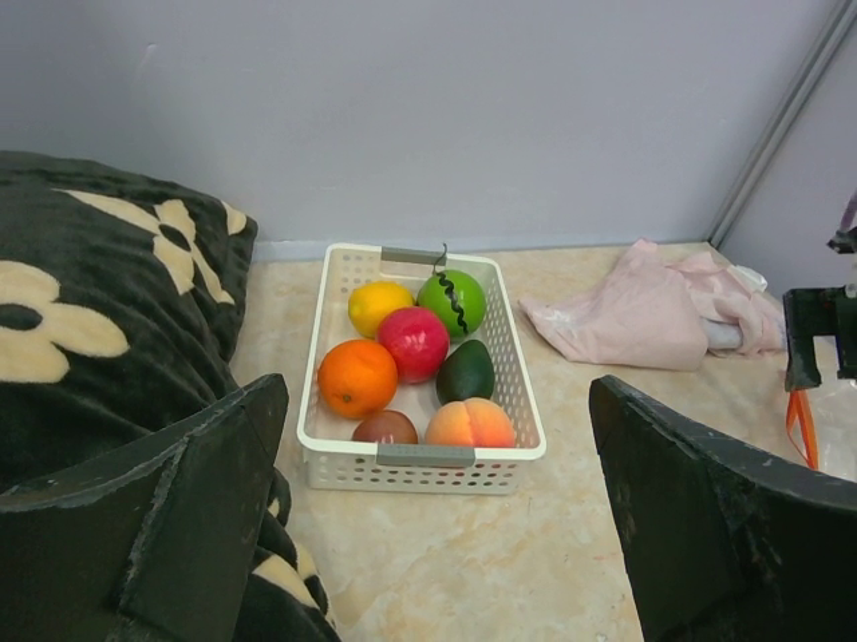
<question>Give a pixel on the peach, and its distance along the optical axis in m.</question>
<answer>x=469, y=423, 0.458 metres</answer>
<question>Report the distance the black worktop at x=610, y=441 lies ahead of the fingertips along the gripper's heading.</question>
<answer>This image doesn't seem to have a black worktop in it.</answer>
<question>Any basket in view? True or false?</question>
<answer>true</answer>
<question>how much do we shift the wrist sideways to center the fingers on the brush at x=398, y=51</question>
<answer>The camera can't see the brush from here.</answer>
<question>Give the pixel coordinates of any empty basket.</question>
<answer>No empty basket in view, so I can't say.</answer>
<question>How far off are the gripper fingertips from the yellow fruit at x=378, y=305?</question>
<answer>about 0.449 metres</answer>
